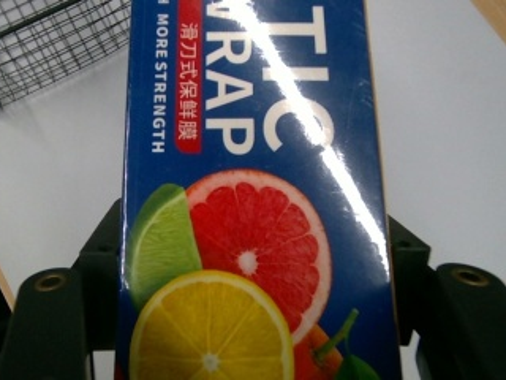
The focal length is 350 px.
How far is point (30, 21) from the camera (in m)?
0.234
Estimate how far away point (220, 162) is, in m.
0.062
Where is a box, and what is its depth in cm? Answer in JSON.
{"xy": [255, 273], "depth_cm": 5.9}
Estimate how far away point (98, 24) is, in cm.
32.4
